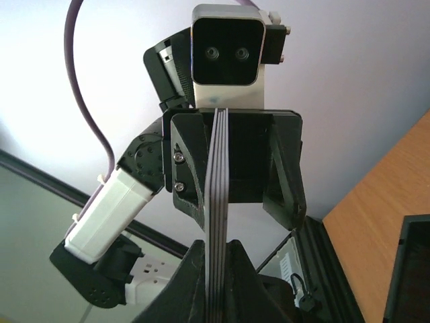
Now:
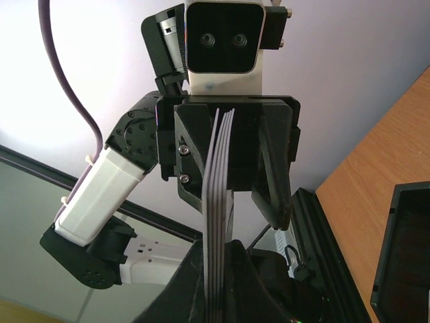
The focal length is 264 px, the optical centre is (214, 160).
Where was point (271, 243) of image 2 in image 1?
[276, 270]
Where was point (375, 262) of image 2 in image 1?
[384, 296]
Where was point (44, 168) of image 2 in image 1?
[55, 183]
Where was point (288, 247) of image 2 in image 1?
[294, 275]
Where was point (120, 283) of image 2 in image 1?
[125, 303]
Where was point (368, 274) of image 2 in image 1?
[377, 307]
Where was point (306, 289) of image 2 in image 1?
[313, 320]
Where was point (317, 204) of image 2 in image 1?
[324, 233]
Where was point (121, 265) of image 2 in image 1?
[126, 285]
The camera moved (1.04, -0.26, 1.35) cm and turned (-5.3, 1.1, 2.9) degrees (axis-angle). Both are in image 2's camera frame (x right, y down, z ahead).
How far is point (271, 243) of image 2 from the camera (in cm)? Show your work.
Match in image 1: (276, 270)
Lens distortion: small
With the camera's turn undone = (276, 270) rotated by (5.3, -1.1, -2.9) degrees = (273, 239)
Disparity in y = 239 - 243 = -4 px, too small to triangulate
Depth by eye ~ 69.9 cm
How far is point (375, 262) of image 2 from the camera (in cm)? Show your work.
Match in image 1: (384, 296)
Lens distortion: small
With the camera's turn undone = (384, 296) rotated by (5.3, -1.1, -2.9) degrees = (376, 257)
Disparity in y = 257 - 262 = -5 px, too small to triangulate
Depth by eye ~ 37.9 cm
